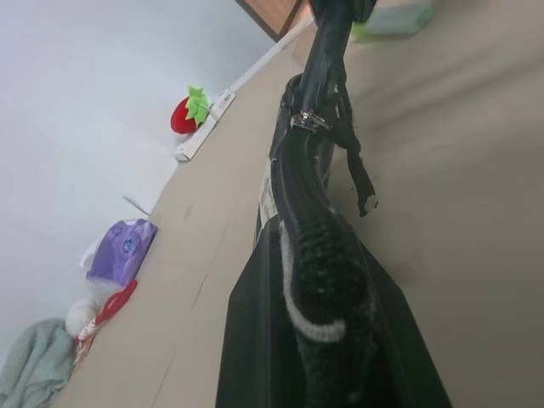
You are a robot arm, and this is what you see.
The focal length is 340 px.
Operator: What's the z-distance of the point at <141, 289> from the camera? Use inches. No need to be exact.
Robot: About 18 inches.
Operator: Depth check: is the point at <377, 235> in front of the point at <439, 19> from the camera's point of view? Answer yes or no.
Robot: Yes.
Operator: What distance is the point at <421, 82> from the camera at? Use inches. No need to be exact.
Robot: About 9 inches.
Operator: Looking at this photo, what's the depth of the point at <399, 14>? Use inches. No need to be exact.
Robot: About 11 inches.
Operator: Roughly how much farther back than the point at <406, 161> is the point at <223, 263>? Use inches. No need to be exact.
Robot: About 4 inches.
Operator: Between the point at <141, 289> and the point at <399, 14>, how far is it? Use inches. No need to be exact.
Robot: About 17 inches.
